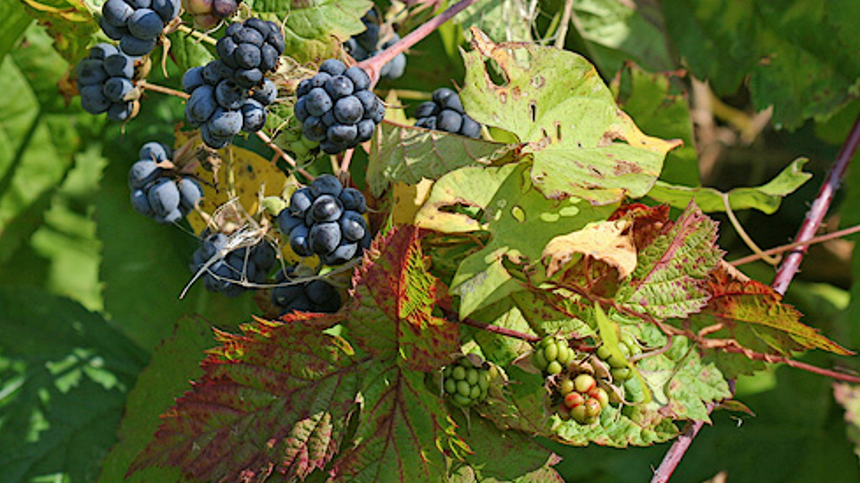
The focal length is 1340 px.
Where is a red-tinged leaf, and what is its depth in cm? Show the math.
Position in the image: (764, 315)
Opposite edges: (709, 283), (846, 355)
Size in pixels = √((846 − 709)² + (355 − 283)²) = 155 px
Real size ≈ 2.7 cm
Depth = focal length × real size ÷ size in pixels = 1340 × 2.7 ÷ 155 = 23.3 cm
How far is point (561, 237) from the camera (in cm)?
22.1
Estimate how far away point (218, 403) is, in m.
0.236
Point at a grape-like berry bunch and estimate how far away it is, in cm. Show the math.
Position in the image: (338, 108)
Opposite edges: (329, 60), (345, 150)
Size in pixels = √((345 − 329)² + (150 − 60)²) = 91 px
Real size ≈ 1.5 cm
Depth = focal length × real size ÷ size in pixels = 1340 × 1.5 ÷ 91 = 22.1 cm
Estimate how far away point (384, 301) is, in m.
0.225
